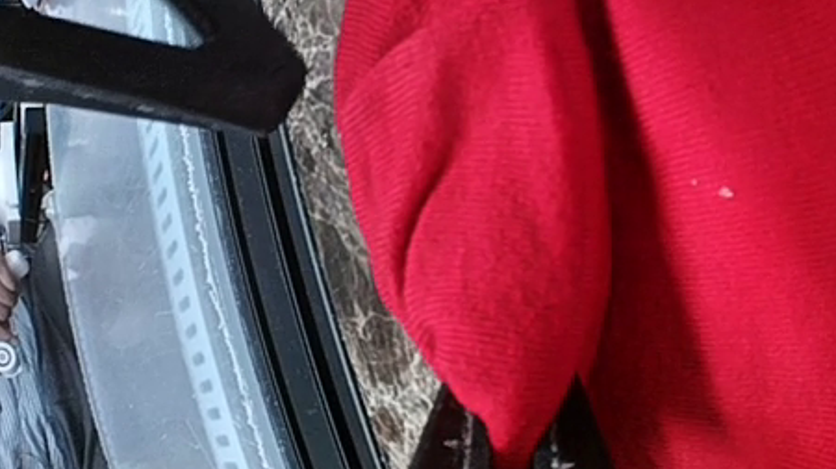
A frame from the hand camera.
does the gripper need to shift left to line up with the red fabric seen at (816,260)
Yes or no?
no
